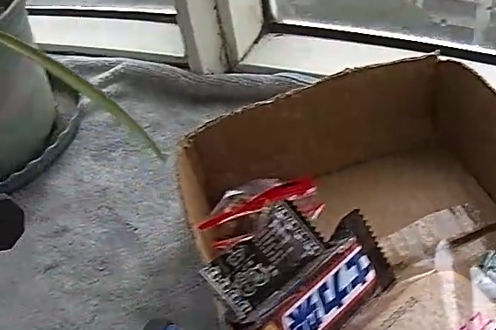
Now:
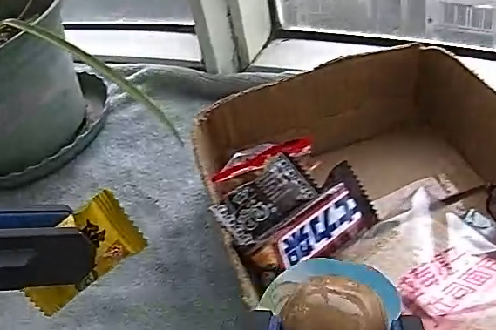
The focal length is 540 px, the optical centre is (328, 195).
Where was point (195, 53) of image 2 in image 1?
[177, 47]
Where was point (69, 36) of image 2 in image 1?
[35, 29]
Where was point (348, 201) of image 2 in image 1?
[360, 259]
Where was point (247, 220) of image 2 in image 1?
[243, 285]
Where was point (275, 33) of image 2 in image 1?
[267, 27]
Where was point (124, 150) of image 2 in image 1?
[98, 163]
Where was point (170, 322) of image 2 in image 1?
out of view
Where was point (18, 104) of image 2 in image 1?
out of view
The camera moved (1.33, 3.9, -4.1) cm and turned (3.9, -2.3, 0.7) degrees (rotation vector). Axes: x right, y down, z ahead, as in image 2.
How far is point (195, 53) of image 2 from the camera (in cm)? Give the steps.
In image 1: (177, 47)
Lens distortion: too large to triangulate
Depth by eye ≈ 46.5 cm
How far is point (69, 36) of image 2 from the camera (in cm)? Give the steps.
In image 1: (35, 29)
Lens distortion: too large to triangulate
Depth by eye ≈ 52.8 cm
